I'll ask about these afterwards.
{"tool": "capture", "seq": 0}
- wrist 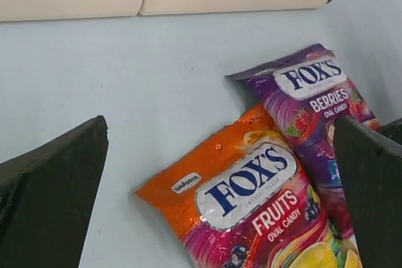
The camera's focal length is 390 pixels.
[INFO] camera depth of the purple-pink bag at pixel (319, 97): 330 millimetres
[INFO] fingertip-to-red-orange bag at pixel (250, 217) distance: 128 millimetres
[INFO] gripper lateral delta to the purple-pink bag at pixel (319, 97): Right 84 millimetres
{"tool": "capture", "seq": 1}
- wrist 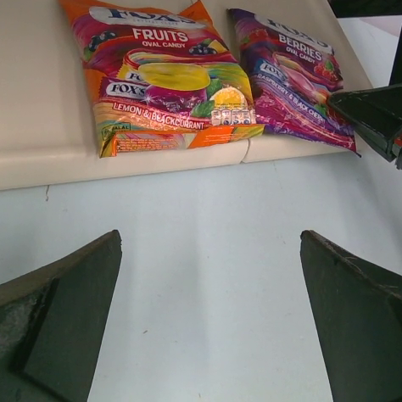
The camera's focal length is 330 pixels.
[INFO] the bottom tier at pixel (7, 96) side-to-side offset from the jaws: Left 139 millimetres
